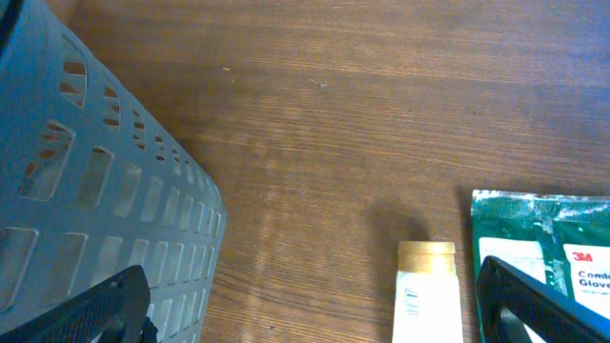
<question>How far from the camera would you say pixel (365,195) is?</question>
<answer>0.326 meters</answer>
<question>Is pixel (183,157) farther from the camera than pixel (435,195)? Return a boolean.</question>
<answer>false</answer>
<question>Which is the more distant of pixel (539,204) and pixel (150,155)?</question>
<answer>pixel (539,204)</answer>
<question>Range to pixel (22,232)?</question>
<answer>0.107 meters</answer>
<question>Please tell me the depth of pixel (209,181) as seen from the camera.</question>
<answer>0.288 meters</answer>
<question>How far apart, point to point, are pixel (22,232) and pixel (365,195)?</question>
<answer>0.272 meters</answer>
